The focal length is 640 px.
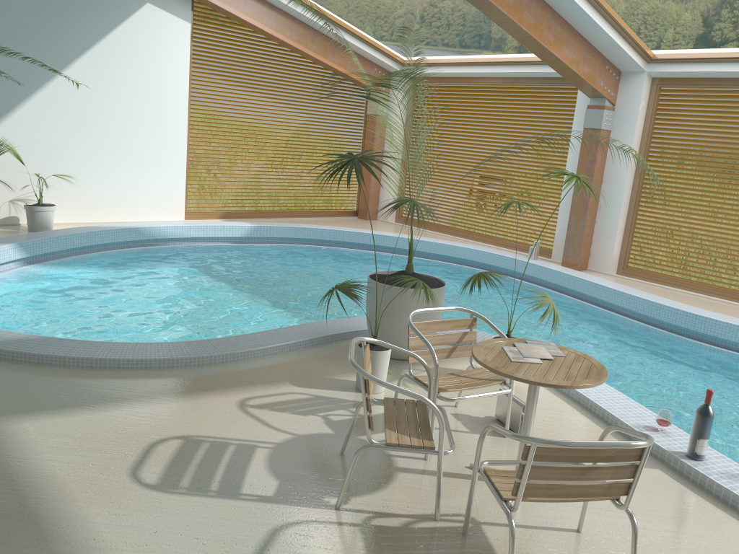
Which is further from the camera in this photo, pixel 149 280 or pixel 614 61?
pixel 614 61

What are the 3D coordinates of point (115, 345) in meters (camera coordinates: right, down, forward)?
(-1.89, 0.51, 4.76)

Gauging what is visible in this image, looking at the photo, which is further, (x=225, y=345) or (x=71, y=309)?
(x=71, y=309)

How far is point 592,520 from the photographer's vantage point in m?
3.24

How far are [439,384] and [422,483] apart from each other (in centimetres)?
65

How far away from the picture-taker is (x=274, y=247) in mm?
10971

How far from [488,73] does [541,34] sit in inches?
133

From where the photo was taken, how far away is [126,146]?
10.2m

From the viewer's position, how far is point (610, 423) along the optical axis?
4.41 meters

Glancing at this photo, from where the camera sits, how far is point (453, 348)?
4176mm

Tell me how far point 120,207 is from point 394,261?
4555 mm

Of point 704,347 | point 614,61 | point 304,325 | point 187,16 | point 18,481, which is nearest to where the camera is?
point 18,481

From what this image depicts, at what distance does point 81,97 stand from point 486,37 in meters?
11.5

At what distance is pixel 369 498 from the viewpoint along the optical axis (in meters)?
3.24

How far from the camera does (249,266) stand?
30.7 ft

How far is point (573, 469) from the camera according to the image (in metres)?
2.56

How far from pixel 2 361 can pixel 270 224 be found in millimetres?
6960

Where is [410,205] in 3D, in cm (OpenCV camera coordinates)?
(27, -46, 414)

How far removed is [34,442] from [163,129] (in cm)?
797

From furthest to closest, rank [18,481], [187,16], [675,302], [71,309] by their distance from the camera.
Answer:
[187,16], [675,302], [71,309], [18,481]

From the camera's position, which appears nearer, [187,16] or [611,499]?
[611,499]

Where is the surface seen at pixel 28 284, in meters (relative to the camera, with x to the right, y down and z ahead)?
(-3.91, 0.09, 7.34)

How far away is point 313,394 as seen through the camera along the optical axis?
4.44 meters
